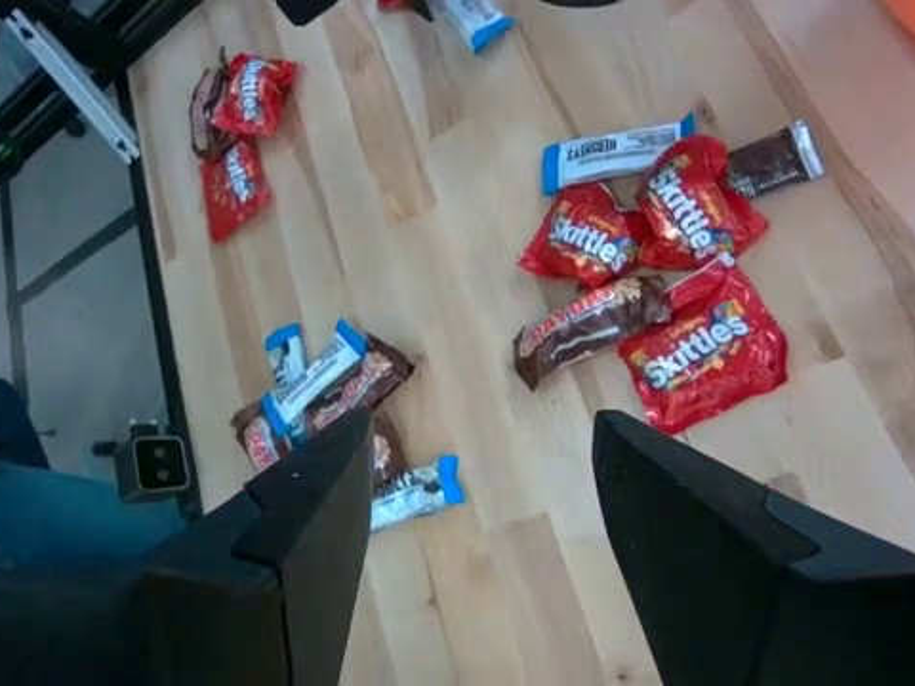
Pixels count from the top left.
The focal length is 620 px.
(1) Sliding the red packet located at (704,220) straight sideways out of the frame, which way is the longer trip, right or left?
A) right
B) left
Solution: B
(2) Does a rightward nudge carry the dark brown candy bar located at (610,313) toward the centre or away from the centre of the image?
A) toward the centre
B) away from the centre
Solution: B
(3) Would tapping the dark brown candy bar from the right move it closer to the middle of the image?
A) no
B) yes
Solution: B
